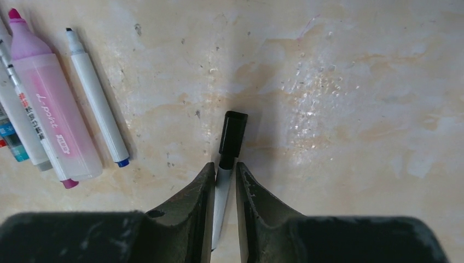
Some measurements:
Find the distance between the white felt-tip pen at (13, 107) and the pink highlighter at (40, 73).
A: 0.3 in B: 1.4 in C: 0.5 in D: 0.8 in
B
